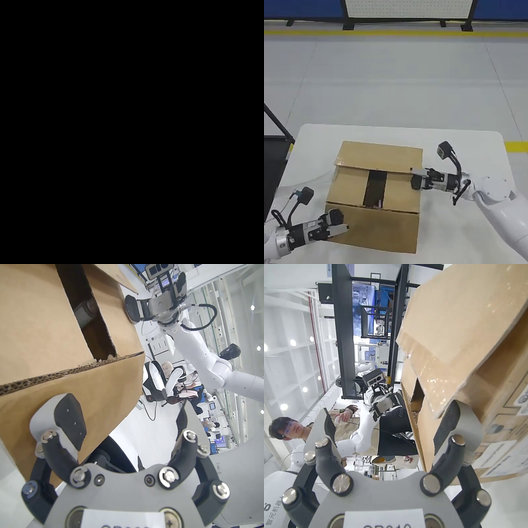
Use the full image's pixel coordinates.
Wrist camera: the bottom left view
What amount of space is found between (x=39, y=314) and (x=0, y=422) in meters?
0.098

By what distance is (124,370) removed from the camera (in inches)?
8.35

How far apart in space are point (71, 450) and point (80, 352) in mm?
106

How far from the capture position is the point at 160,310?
0.275 meters

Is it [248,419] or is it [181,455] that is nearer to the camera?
[181,455]

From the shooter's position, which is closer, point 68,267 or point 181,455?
point 181,455

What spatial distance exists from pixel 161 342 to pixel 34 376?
3.070 m

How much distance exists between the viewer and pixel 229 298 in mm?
4551

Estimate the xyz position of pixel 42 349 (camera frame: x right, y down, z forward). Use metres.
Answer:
(-0.078, -0.041, 0.098)

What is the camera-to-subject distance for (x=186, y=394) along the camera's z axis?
10.019 feet

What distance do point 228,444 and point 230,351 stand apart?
5.469m

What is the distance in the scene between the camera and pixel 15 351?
0.259 ft

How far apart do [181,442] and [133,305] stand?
300 mm

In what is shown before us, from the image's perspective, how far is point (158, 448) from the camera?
218.8cm

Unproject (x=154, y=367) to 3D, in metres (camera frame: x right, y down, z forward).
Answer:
(0.369, -0.467, 1.974)

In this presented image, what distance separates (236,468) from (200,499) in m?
0.413

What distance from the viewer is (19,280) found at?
8.7 centimetres

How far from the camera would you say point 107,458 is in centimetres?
78.7

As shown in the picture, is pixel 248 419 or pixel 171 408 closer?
pixel 171 408

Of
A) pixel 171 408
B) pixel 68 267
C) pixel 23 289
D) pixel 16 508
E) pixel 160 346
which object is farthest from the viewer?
pixel 171 408

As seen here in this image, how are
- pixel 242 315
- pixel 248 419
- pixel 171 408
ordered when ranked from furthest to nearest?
pixel 248 419 → pixel 242 315 → pixel 171 408

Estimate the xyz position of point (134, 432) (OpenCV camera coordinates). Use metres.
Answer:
(0.034, 0.500, 1.643)

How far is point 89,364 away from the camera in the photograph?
0.460 ft
